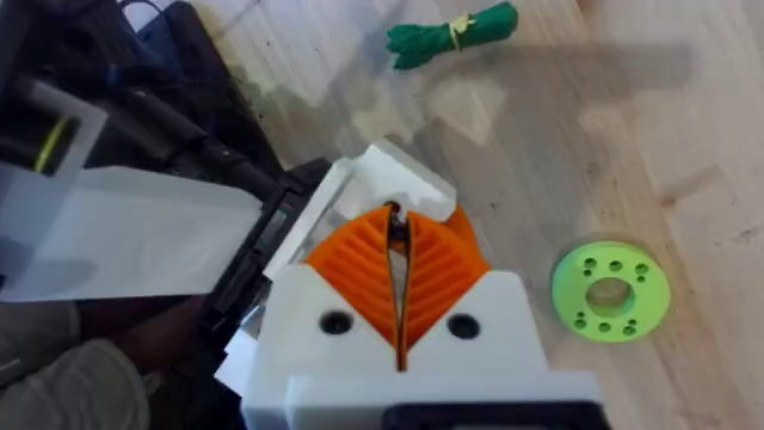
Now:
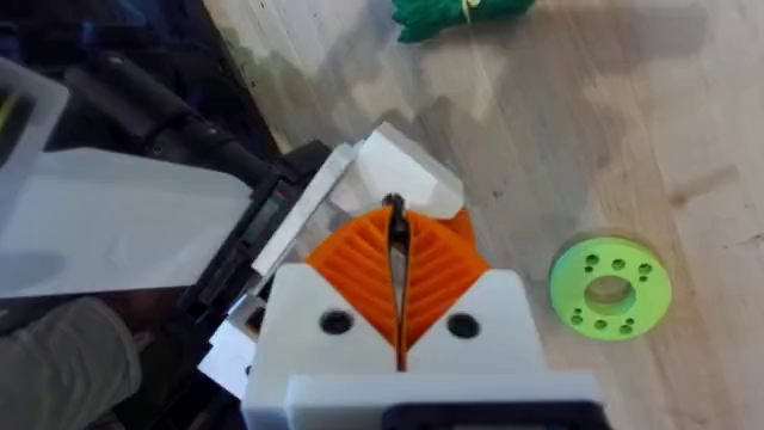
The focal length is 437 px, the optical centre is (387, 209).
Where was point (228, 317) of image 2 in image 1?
[242, 326]
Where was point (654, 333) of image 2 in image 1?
[658, 333]
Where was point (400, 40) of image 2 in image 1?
[395, 67]
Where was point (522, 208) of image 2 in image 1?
[519, 218]
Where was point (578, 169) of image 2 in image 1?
[570, 177]
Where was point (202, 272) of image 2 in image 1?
[217, 281]
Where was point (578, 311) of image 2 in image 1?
[581, 314]
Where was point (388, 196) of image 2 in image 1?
[387, 202]
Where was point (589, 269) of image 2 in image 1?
[587, 272]
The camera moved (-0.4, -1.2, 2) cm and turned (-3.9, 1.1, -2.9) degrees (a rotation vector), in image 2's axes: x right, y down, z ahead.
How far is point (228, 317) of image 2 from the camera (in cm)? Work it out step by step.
Same point in image 1: (242, 326)
Lens distortion: small
Corrected for the turn = (242, 326) rotated by (3.9, -1.1, 2.9) degrees = (230, 288)
Shift in y = 288 - 317 = -29 px
Pixels from centre = 288 - 209 = 79 px
Depth = (focal length * move down - pixels from centre * move ahead) / shift = (437 * (-1.2) - 79 * 2) / (-29) = (-524.4 - 158) / (-29) = -682.4 / (-29) = 23.5 cm
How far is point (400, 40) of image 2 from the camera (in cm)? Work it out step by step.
Same point in image 1: (395, 67)
Lens distortion: small
Corrected for the turn = (395, 67) rotated by (3.9, -1.1, 2.9) degrees = (395, 34)
Shift in y = 34 - 40 = -6 px, too small to triangulate
Depth: about 34.2 cm
